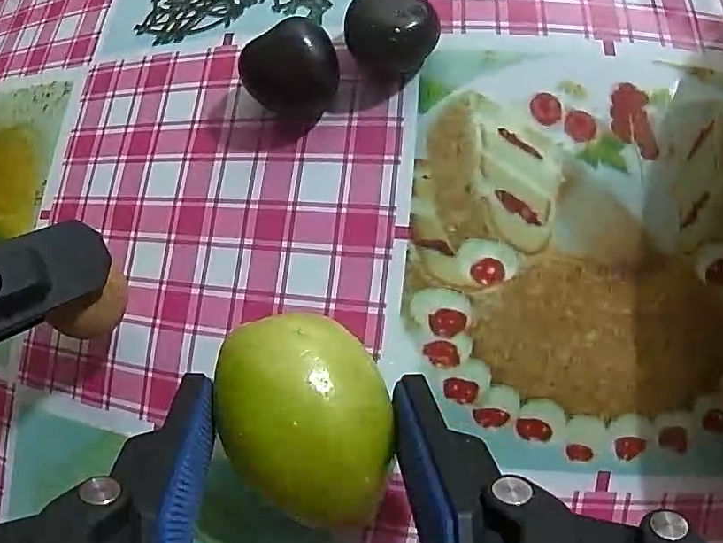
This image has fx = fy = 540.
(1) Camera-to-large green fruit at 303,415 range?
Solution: 10.2 centimetres
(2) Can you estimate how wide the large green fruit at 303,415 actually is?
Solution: 3.7 centimetres
